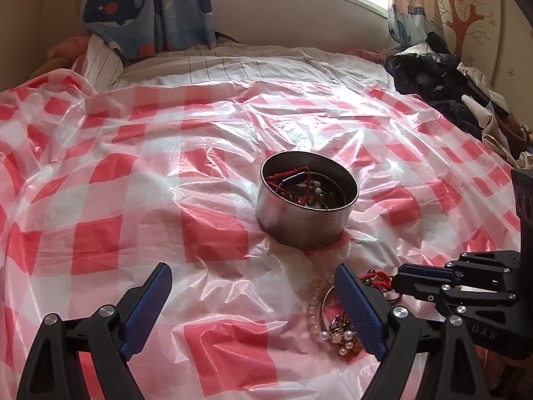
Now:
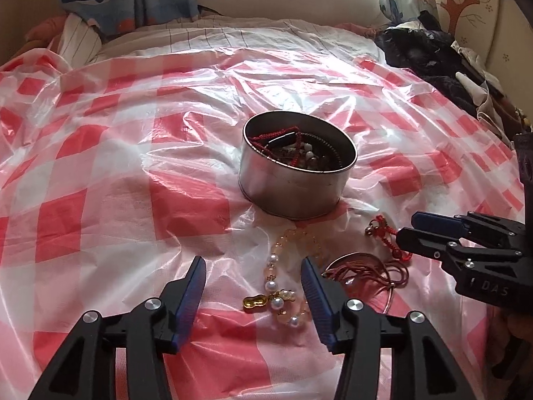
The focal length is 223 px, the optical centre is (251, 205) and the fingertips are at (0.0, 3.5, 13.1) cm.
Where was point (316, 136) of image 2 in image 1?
[323, 175]
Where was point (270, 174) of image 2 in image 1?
[282, 211]
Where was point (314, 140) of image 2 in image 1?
[323, 178]
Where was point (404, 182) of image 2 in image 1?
[404, 213]
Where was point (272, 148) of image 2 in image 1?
[285, 186]
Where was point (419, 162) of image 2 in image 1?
[420, 193]
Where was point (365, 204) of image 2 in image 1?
[365, 235]
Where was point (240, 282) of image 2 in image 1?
[256, 299]
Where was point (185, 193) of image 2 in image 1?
[212, 225]
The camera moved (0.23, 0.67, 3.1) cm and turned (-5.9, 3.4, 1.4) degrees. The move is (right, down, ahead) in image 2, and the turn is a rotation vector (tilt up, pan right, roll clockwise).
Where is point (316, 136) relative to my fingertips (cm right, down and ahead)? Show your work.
Match in image 1: (323, 175)
Lens distortion: too large to triangulate
Estimated depth ≈ 19.1 cm
Right of the camera ≈ 5.9 cm
Down from the camera ≈ -6.2 cm
From the fingertips = (right, down, depth) − fingertips = (5.9, -6.2, 19.1) − (0.0, 3.5, 13.1) = (5.9, -9.7, 6.0) cm
Would closing now pinch that exact spot? no
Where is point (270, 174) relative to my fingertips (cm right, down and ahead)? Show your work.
Match in image 1: (282, 211)
Lens distortion: too large to triangulate
Estimated depth ≈ 15.2 cm
Right of the camera = (x − centre x) × depth / focal length = (270 − 251) × 15.2 / 223 = 1.3 cm
Down from the camera = (y − centre y) × depth / focal length = (174 − 205) × 15.2 / 223 = -2.1 cm
From the fingertips = (right, down, depth) − fingertips = (1.3, -2.1, 15.2) − (0.0, 3.5, 13.1) = (1.3, -5.6, 2.1) cm
Would closing now pinch that exact spot? no
